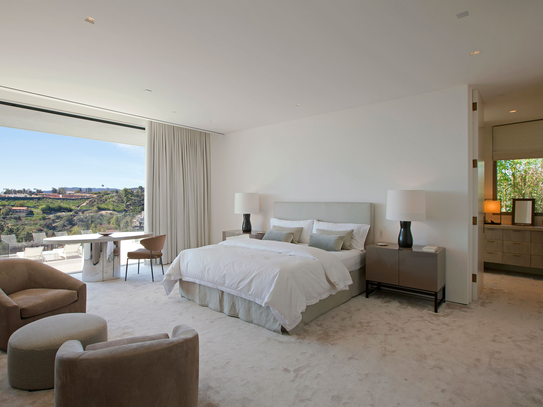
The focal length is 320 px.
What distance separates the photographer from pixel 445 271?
4.04 meters

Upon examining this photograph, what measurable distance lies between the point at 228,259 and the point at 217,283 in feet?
0.93

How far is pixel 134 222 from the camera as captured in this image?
19.9 feet

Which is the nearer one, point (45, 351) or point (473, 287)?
point (45, 351)

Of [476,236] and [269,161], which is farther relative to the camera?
[269,161]

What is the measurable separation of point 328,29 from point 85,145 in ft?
15.9

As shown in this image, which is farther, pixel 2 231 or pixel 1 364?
pixel 2 231

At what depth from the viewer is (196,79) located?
362 centimetres

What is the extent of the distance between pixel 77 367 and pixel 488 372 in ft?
8.79

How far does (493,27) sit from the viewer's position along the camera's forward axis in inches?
102

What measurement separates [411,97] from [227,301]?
139 inches

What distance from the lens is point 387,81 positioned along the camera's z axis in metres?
3.76

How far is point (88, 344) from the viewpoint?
2.17m

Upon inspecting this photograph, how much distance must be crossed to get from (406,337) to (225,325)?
1.71 m

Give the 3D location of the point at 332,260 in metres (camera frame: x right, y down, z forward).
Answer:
(0.69, 0.65, 3.59)

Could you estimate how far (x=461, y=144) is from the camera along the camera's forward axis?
3912 mm

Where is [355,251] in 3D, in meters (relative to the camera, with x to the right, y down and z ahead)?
(1.12, 0.64, 4.28)

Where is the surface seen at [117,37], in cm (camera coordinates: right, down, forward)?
(-132, -142, 262)

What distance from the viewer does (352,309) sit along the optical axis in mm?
3655

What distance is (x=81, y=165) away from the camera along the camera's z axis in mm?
5481

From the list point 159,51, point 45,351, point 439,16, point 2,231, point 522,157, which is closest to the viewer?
point 45,351

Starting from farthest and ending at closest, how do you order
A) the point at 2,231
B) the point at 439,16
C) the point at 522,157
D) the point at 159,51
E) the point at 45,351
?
the point at 522,157, the point at 2,231, the point at 159,51, the point at 439,16, the point at 45,351

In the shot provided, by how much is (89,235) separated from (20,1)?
3.60 metres
